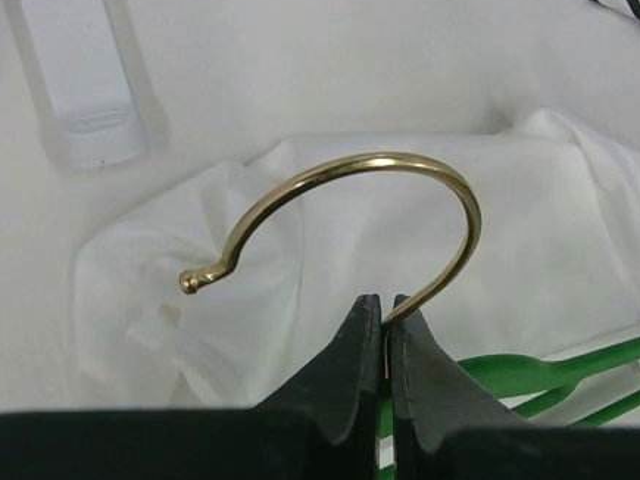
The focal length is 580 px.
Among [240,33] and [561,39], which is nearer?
[240,33]

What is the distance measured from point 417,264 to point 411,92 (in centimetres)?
8.5

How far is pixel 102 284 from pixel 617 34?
11.54 inches

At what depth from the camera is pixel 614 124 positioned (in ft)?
0.975

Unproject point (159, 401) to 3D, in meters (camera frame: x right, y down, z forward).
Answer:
(-0.064, 0.065, 0.238)

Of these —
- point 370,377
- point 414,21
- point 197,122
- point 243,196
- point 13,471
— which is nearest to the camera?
point 13,471

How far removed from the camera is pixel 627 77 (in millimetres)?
302

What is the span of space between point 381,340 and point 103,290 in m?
0.161

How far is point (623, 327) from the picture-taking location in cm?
26.3

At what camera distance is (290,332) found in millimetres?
242

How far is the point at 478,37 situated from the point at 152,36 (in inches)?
6.21

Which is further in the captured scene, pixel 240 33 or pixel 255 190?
pixel 240 33

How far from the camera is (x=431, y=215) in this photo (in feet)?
0.873

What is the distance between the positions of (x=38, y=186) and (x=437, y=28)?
0.641 ft

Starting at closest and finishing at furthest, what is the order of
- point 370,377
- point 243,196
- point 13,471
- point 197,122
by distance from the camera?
point 13,471
point 370,377
point 243,196
point 197,122

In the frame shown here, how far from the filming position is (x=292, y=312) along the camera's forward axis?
9.56 inches

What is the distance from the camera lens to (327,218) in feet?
0.813

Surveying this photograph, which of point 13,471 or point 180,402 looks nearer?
point 13,471

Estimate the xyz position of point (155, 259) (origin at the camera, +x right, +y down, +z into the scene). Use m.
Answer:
(-0.067, 0.008, 0.243)

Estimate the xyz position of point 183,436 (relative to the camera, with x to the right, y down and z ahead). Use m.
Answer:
(-0.008, 0.011, 0.034)

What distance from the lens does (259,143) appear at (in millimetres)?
261

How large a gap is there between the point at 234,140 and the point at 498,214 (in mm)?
121

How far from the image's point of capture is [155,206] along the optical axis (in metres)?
0.242
